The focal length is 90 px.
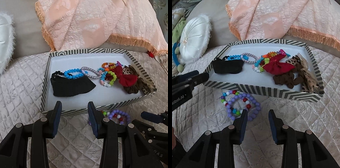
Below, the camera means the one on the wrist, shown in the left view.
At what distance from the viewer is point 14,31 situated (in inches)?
9.34

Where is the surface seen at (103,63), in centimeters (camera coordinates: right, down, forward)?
(7.3, -7.2, 29.8)

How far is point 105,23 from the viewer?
297 millimetres

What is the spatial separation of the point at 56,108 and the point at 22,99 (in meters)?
0.183

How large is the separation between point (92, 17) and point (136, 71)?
0.284 metres

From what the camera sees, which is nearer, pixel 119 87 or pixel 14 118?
pixel 14 118

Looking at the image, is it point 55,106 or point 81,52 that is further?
point 81,52

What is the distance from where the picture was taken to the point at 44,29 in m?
0.278

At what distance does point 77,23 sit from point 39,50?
246mm

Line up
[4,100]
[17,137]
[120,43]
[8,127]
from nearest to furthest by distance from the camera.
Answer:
[17,137] → [8,127] → [4,100] → [120,43]

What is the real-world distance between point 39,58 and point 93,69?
0.250 m

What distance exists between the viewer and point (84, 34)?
33.9cm

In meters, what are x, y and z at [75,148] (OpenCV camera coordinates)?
(-0.013, 0.131, 0.137)

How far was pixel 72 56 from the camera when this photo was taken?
0.318 metres

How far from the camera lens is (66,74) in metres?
0.238

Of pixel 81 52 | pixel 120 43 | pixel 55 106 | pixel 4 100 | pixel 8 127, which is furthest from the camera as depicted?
pixel 120 43

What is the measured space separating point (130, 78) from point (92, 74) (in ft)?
0.398

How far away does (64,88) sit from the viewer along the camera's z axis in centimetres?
19.2

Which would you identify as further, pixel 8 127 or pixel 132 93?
pixel 132 93

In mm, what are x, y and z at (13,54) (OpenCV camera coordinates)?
(-415, -182, 359)

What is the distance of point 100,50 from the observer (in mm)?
320

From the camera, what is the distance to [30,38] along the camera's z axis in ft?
1.088

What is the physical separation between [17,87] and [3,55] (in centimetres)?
17.5
